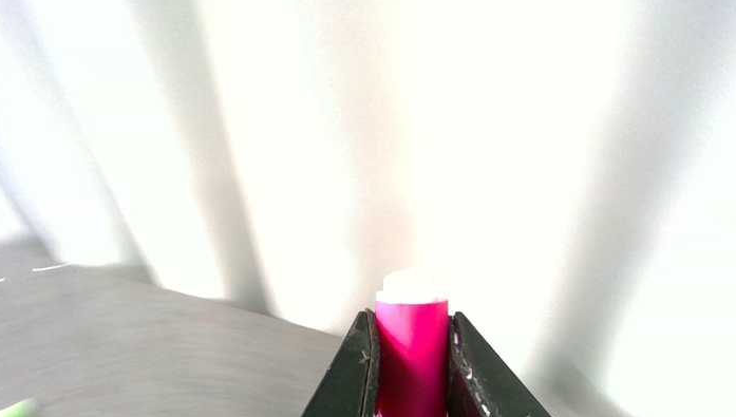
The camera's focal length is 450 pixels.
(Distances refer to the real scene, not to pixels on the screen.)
Going straight from the point at (733, 336) to the point at (156, 324) covers 493mm.
Seen from the camera, the point at (298, 156) lies at a depth of 344mm.
Of the point at (719, 300) and the point at (156, 324), the one nearer the lens is the point at (719, 300).
In this image, the point at (40, 245) is behind the point at (733, 336) by roughly 278mm.
